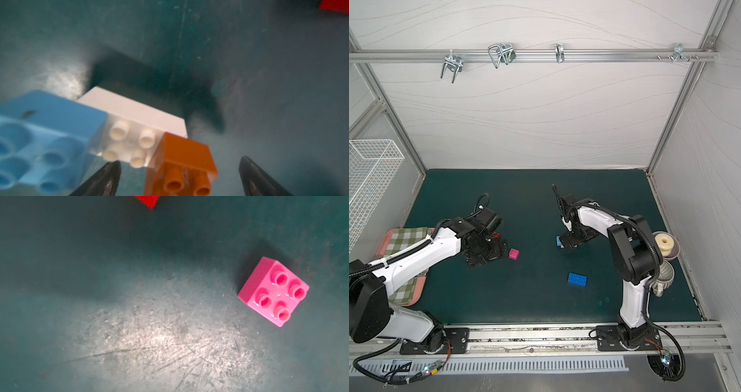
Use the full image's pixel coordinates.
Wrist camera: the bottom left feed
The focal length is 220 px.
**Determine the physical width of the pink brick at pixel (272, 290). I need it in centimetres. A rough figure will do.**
4 centimetres

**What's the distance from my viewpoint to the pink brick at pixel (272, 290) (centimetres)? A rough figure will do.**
14 centimetres

